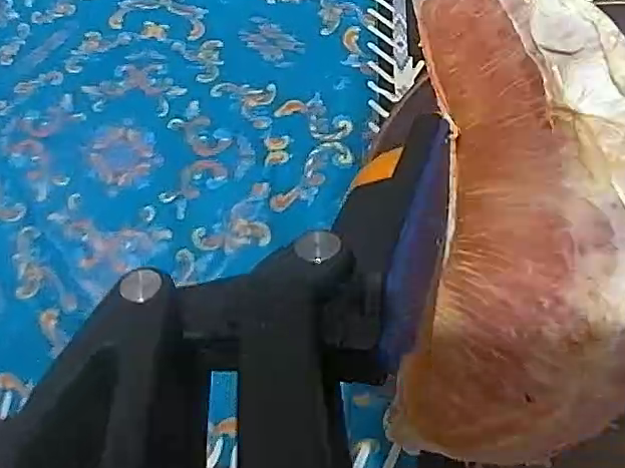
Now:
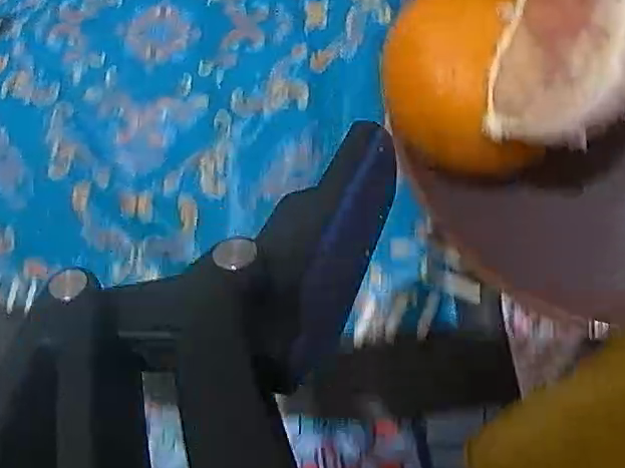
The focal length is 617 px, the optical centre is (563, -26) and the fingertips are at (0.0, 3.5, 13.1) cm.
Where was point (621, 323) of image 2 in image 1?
out of view
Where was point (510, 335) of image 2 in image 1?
out of view
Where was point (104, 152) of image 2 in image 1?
[70, 277]
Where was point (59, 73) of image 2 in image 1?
[24, 190]
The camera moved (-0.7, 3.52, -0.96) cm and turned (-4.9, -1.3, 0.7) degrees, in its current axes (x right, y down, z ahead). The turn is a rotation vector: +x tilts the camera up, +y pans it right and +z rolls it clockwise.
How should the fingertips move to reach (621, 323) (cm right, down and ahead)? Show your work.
Same point in image 1: out of view, so can't triangulate
Estimated depth ≈ 15.9 cm
Right of the camera ≈ 1.7 cm
Down from the camera ≈ 10.2 cm
From the fingertips = (right, down, depth) − fingertips = (1.7, 10.2, 15.9) − (0.0, 3.5, 13.1) = (1.7, 6.7, 2.8) cm
If I closed now, would that point be between the fingertips? no
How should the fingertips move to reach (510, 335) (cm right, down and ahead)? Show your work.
Same point in image 1: out of view, so can't triangulate
Estimated depth ≈ 16.7 cm
Right of the camera ≈ -1.7 cm
Down from the camera ≈ 11.2 cm
From the fingertips = (right, down, depth) − fingertips = (-1.7, 11.2, 16.7) − (0.0, 3.5, 13.1) = (-1.7, 7.7, 3.6) cm
If I closed now, would that point be between the fingertips? no
